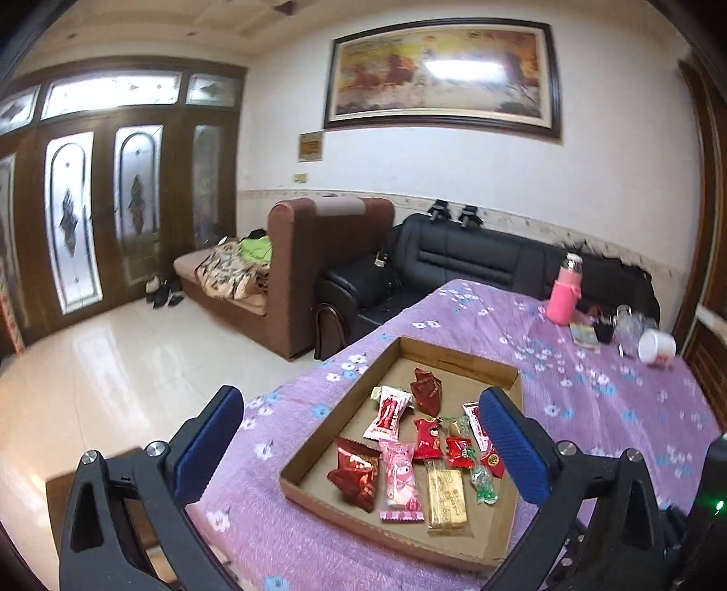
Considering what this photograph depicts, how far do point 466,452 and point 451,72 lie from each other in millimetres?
2255

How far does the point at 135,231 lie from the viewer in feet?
6.775

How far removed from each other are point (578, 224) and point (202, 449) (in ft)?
6.641

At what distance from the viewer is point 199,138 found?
2.308 meters

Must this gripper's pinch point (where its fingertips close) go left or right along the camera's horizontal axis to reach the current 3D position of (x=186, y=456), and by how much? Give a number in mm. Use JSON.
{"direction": "left", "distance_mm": 50}

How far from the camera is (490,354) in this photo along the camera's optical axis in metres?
0.474

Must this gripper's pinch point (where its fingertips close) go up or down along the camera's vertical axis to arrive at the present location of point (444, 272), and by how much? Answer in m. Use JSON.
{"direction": "up", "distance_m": 0.240}

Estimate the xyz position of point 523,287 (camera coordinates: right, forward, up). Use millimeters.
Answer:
(938, 1427, 109)

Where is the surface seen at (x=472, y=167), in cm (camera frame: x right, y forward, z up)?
(76.2, 164.5, 95.0)

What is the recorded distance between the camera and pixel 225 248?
92.93 inches

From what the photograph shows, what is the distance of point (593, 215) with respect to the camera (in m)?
1.277

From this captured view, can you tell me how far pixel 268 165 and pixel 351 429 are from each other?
3044 millimetres

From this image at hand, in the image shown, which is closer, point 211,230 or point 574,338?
point 574,338

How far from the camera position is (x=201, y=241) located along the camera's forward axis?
2799mm

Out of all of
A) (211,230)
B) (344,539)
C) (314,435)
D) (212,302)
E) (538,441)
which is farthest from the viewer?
(211,230)

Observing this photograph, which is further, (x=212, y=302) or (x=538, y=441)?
(x=212, y=302)

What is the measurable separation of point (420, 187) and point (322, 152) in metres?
1.014

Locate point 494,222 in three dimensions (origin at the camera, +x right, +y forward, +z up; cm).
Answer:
(89.7, 168.7, 56.5)

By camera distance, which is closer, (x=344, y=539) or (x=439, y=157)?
(x=344, y=539)

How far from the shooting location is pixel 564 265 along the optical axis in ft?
1.988

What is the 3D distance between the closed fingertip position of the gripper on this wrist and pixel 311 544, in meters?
0.178

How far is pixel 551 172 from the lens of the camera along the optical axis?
4.433 ft

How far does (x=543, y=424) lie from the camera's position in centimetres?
31.7

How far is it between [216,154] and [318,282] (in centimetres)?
237.5

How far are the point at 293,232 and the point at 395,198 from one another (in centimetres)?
103.9

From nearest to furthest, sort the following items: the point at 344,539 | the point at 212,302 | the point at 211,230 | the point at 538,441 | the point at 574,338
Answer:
the point at 538,441, the point at 344,539, the point at 574,338, the point at 212,302, the point at 211,230

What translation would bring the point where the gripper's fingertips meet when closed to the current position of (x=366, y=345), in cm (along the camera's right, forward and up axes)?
(0.9, 34.5, -3.3)
